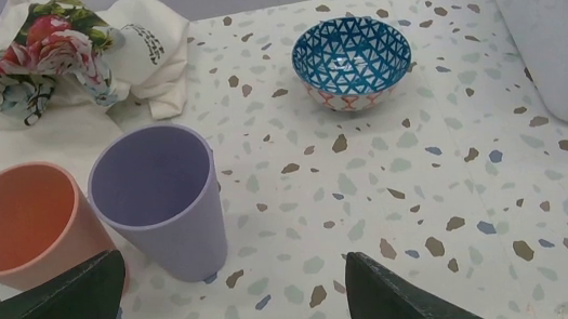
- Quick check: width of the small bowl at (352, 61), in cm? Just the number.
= 11.4
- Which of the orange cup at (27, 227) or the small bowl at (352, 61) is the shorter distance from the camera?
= orange cup
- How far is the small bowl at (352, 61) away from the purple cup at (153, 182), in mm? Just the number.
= 270
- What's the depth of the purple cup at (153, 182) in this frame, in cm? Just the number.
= 33.9
